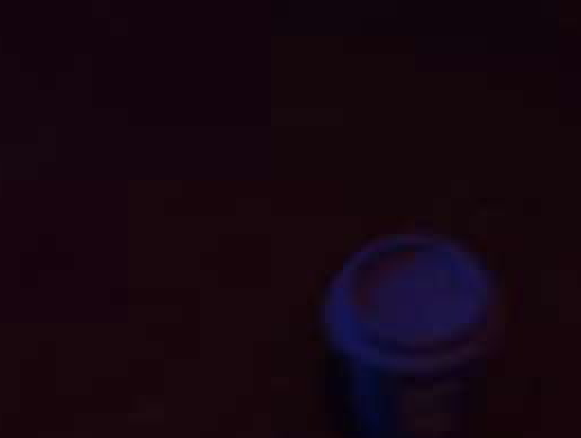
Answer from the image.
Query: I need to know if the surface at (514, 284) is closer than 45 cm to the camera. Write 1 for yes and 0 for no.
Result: 1
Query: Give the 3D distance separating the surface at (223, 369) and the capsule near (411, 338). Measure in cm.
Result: about 5.9 cm
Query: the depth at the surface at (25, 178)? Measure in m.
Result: about 0.287 m
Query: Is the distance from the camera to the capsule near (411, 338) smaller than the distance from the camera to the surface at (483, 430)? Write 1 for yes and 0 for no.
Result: 1
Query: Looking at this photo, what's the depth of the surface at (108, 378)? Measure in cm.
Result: about 23.1 cm
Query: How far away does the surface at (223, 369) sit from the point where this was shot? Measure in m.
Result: about 0.236 m
